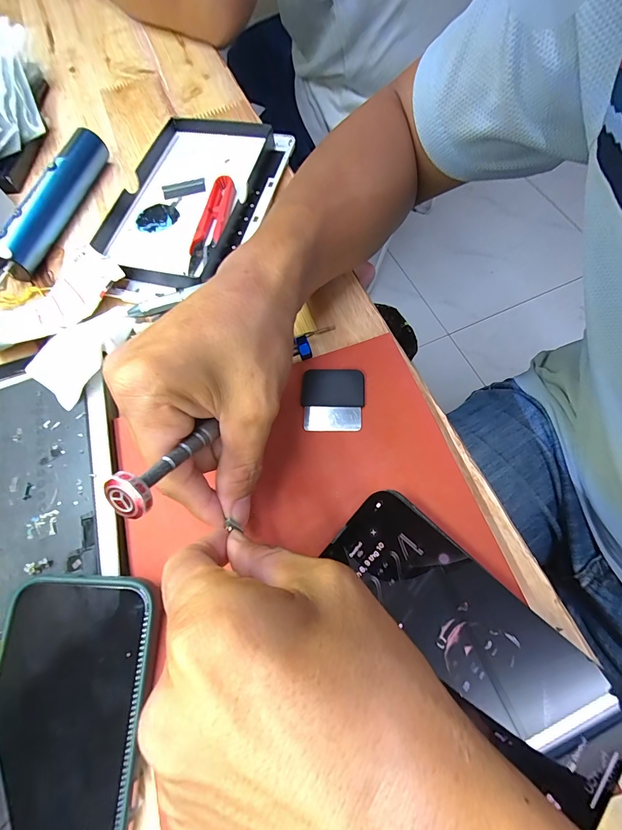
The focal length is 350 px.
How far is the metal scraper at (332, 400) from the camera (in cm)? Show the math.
Endpoints: (300, 400), (364, 400)
True size ≈ 4.1 cm
Size in pixels = 364 − 300 = 64 px
Depth = focal length × true size / size in pixels = 350 × 4.1 / 64 = 22.4 cm
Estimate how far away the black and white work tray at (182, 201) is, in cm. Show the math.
Endpoints: (244, 123), (142, 283)
True size ≈ 16.0 cm
Size in pixels = √((244 − 142)² + (283 − 123)²) = 190 px
Depth = focal length × true size / size in pixels = 350 × 16.0 / 190 = 29.5 cm
